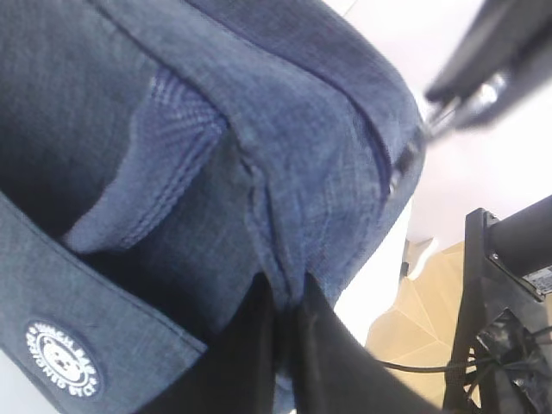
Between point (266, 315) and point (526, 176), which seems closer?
point (266, 315)

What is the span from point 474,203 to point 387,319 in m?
0.596

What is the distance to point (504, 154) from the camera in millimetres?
1347

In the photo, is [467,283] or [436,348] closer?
[467,283]

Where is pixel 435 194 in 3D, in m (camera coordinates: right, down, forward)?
(0.607, 0.007, 1.618)

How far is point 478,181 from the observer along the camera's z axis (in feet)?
4.853

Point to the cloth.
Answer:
(216, 155)

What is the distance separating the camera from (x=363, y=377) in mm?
71

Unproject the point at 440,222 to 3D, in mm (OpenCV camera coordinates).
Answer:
(672, 120, 1744)

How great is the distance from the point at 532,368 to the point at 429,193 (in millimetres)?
1182

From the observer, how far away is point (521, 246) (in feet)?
1.757

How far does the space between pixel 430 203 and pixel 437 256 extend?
17.05 inches

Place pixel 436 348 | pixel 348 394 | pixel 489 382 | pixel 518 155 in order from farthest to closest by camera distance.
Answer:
1. pixel 436 348
2. pixel 518 155
3. pixel 489 382
4. pixel 348 394

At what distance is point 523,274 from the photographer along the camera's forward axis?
1.799 ft

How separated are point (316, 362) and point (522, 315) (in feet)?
1.788

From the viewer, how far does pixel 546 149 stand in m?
1.270

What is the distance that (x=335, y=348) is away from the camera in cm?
8.0

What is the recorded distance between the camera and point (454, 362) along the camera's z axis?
0.525m
